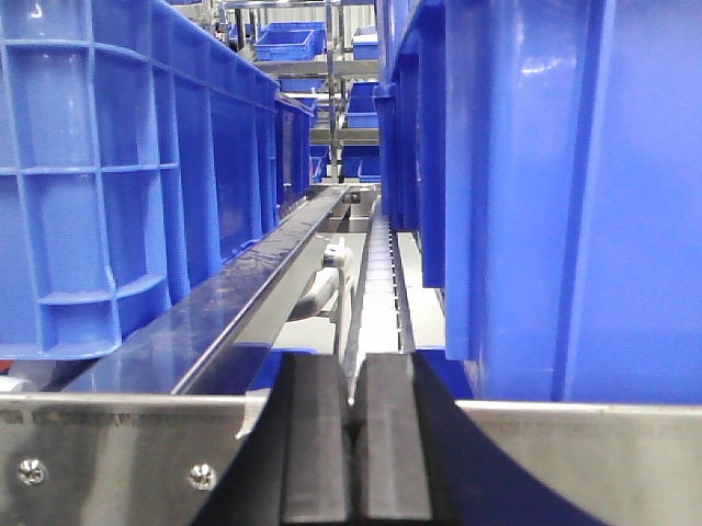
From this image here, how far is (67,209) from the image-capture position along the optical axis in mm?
230

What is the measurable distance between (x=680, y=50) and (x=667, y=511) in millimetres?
145

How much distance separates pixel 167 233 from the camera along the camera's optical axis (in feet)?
0.94

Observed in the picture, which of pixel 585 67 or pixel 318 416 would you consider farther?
pixel 585 67

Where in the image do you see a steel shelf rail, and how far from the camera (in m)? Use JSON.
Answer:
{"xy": [121, 449], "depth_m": 0.169}

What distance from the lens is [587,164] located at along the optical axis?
175 mm

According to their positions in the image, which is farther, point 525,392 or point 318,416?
point 525,392

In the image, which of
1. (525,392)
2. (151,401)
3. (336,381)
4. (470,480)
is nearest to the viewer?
(470,480)

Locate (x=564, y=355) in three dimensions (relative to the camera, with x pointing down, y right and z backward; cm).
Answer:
(3.9, 7.6, -19.5)

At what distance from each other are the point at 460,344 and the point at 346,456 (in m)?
0.15

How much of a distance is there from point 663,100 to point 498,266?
0.240ft

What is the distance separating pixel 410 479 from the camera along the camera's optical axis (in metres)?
0.08

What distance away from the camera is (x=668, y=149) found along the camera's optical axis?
0.18m

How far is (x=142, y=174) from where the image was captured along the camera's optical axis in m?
0.26

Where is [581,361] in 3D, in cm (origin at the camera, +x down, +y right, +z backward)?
(4.1, 8.3, -19.5)

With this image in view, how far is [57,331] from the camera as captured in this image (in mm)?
237

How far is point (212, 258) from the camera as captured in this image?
14.25 inches

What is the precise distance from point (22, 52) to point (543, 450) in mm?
236
